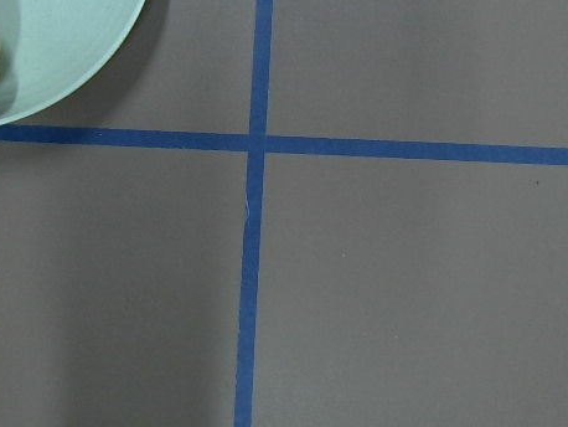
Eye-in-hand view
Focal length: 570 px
### Give me the range from the camera to the spot at x=318, y=122. In inches, please. Just the number.
13.6

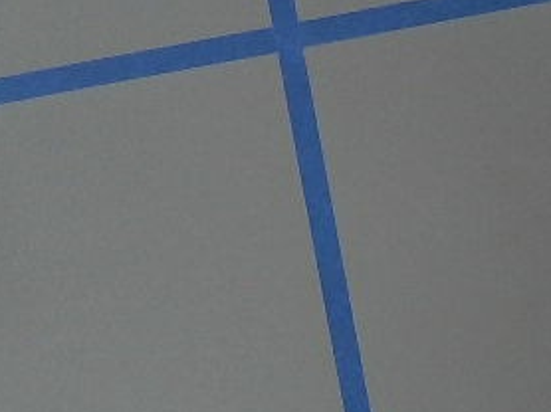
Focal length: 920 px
### Give me the range from the camera to the spot at x=409, y=56. In inches, please. Just the number.
13.5

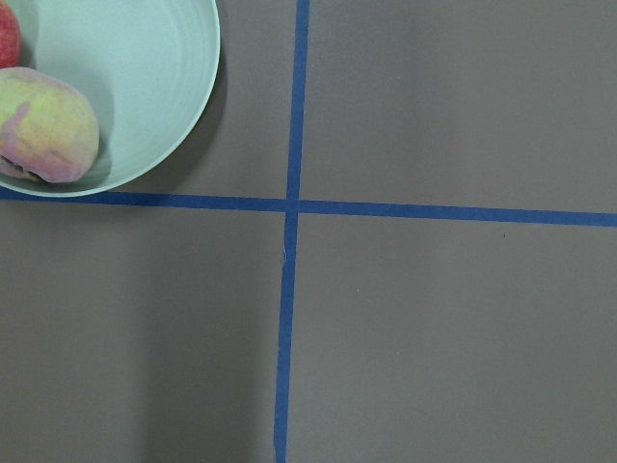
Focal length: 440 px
### Give me the range from the camera to the spot at x=540, y=241. In inches, please. Just the number.
14.1

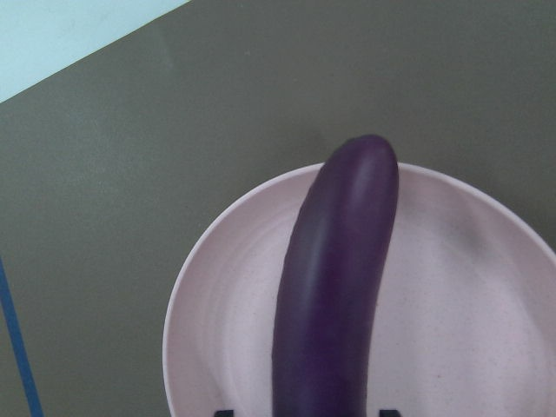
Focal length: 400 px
### Give me the range from the camera to the spot at x=417, y=29. In inches, please. Just the number.
8.2

